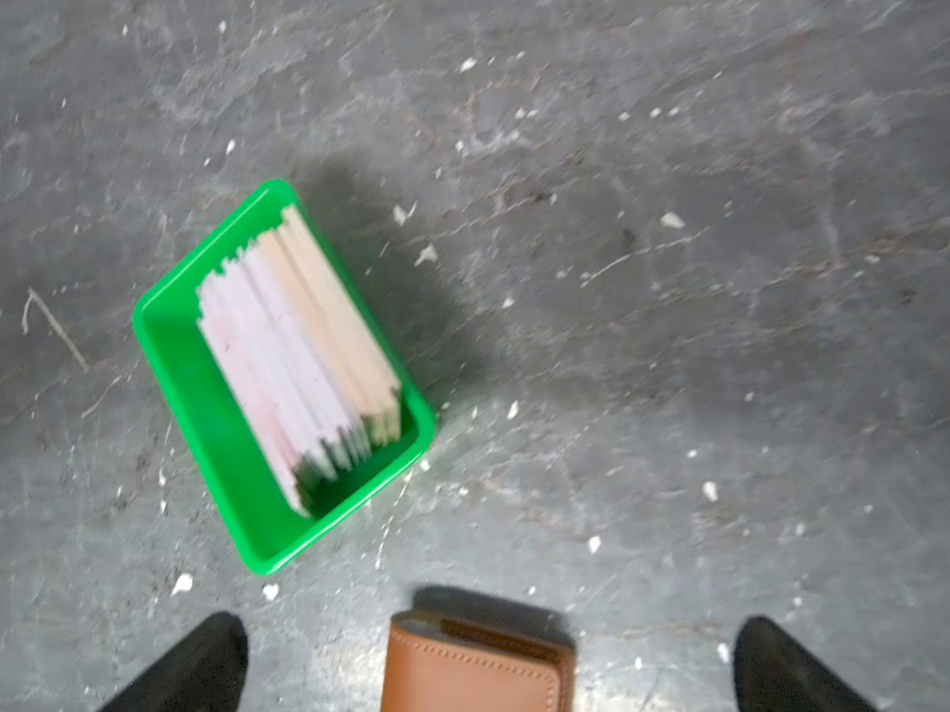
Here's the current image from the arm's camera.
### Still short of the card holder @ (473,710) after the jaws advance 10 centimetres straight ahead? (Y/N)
N

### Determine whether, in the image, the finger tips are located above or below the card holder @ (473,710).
above

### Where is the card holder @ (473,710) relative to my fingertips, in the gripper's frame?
left by 0.6 centimetres; down by 11.8 centimetres; forward by 5.5 centimetres

